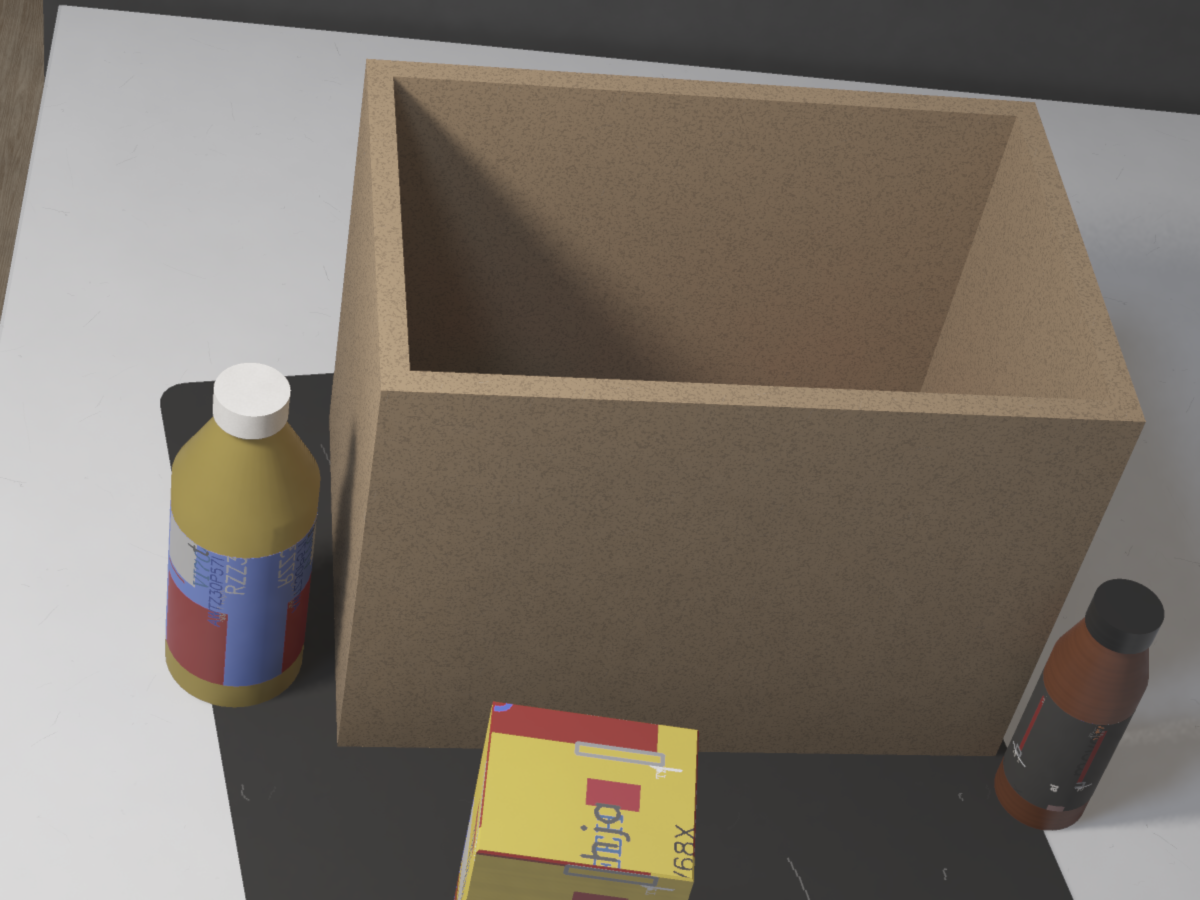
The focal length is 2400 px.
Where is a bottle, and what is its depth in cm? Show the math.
Pixel: (241, 545)
Edges: (169, 531), (314, 538)
Apparent size = √((314 - 169)² + (538 - 531)²) = 145 px
Actual size ≈ 5.9 cm
Distance = focal length · actual size / apparent size = 2400 · 5.9 / 145 = 97.7 cm
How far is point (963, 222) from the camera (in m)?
1.112
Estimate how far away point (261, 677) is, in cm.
104.1
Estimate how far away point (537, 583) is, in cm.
97.8
